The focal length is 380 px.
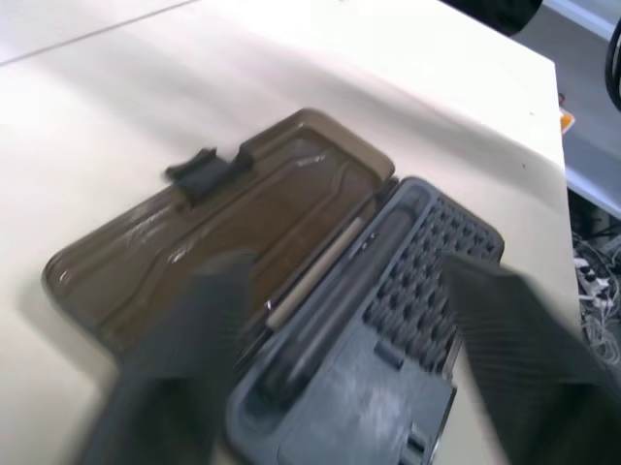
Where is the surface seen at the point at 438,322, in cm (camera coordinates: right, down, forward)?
(6.7, 4.6, 20.0)

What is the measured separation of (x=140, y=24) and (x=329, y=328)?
296 mm

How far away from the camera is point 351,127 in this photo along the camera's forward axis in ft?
1.024

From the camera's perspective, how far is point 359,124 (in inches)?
12.51

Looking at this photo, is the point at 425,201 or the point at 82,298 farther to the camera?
the point at 425,201

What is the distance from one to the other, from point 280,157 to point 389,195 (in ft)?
0.251

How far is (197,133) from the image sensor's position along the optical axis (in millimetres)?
251

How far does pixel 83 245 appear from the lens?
0.555ft

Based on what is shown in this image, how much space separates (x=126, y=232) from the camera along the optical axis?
0.180 m

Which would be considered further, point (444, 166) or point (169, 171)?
point (444, 166)

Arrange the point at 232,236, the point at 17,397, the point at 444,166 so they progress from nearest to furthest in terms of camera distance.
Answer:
the point at 17,397
the point at 232,236
the point at 444,166

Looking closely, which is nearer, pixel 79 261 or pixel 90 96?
pixel 79 261

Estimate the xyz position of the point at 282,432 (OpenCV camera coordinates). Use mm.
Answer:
(-10, 74, 142)

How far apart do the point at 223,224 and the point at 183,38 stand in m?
0.209

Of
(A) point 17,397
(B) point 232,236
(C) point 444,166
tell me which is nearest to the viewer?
(A) point 17,397

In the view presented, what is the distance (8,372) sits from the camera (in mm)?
141

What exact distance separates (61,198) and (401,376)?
187 mm

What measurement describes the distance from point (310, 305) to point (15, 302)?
12.5 cm

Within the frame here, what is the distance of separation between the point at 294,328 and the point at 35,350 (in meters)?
0.103

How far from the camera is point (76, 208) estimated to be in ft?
0.619

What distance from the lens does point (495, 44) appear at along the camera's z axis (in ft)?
1.900

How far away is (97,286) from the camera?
0.523ft

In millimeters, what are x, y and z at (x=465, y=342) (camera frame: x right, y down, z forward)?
(35, 25, 87)
